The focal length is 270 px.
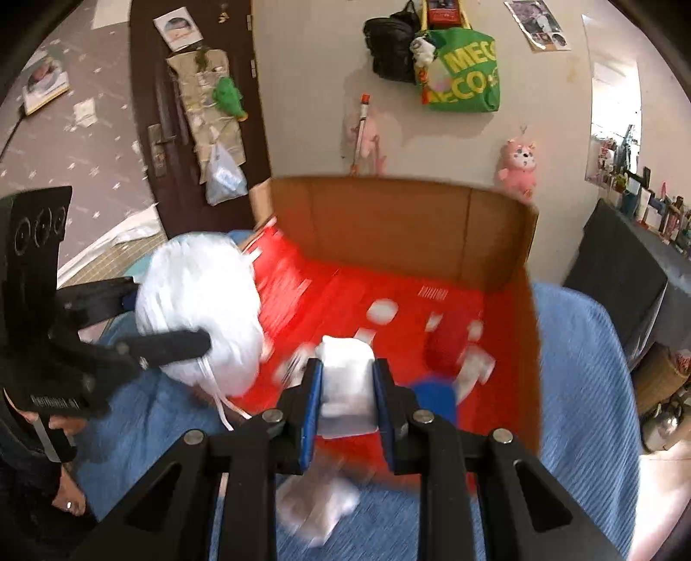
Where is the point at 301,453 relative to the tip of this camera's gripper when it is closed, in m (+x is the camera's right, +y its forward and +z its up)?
(-0.014, -0.061, -0.009)

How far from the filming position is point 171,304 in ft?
0.361

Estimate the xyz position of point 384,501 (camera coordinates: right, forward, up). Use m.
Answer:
(0.029, 0.154, -0.150)

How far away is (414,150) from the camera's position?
105.3 centimetres

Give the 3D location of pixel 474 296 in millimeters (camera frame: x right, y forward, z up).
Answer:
(166, 314, 5)

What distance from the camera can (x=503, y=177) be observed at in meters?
0.862

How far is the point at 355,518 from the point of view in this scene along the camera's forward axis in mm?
145

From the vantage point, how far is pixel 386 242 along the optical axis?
1.107ft

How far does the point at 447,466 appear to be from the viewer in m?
0.055

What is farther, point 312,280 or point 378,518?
point 312,280

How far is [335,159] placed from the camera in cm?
127.5

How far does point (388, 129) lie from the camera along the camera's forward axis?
104.1cm

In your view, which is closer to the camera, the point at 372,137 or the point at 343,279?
the point at 343,279

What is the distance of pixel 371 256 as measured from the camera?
0.361 m

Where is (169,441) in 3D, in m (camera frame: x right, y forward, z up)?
(-0.175, 0.191, -0.140)

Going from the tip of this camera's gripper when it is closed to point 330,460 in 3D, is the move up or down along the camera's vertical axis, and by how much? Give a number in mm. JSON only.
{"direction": "down", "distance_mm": 68}

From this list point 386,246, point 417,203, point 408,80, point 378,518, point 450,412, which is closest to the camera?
point 378,518

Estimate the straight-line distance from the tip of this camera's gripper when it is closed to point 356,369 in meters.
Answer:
0.018

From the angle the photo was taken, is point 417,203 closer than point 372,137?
Yes

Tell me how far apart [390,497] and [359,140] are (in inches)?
48.51

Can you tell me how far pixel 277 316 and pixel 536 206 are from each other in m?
1.209

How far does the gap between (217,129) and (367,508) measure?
147.9 centimetres

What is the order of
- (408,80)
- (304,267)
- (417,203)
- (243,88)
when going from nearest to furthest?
1. (417,203)
2. (304,267)
3. (408,80)
4. (243,88)

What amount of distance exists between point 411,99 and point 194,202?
114.0cm

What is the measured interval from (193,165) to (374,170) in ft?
2.959

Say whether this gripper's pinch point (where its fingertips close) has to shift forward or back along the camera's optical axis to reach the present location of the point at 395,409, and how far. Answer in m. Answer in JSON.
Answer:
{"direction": "back", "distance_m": 0.046}

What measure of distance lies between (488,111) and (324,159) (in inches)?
34.83
